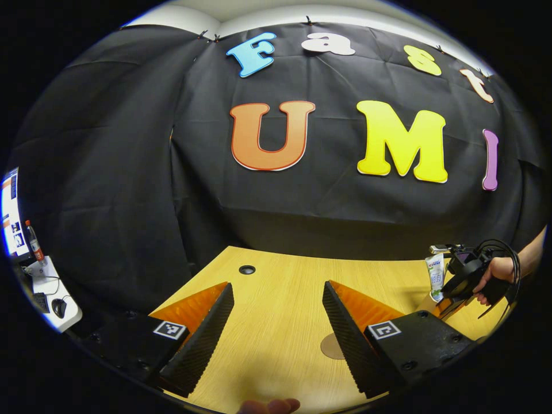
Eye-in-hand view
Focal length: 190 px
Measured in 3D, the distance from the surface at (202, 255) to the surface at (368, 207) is 27.4in.
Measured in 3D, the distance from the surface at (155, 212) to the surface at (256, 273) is 17.3in.
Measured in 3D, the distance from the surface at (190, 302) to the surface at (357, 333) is 4.3in.
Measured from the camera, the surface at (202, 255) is 29.1in away.
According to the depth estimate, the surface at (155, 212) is 22.7in from the camera.
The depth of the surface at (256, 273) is 20.6in.
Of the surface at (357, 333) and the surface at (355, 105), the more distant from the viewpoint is the surface at (355, 105).
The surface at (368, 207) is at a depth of 21.8in.
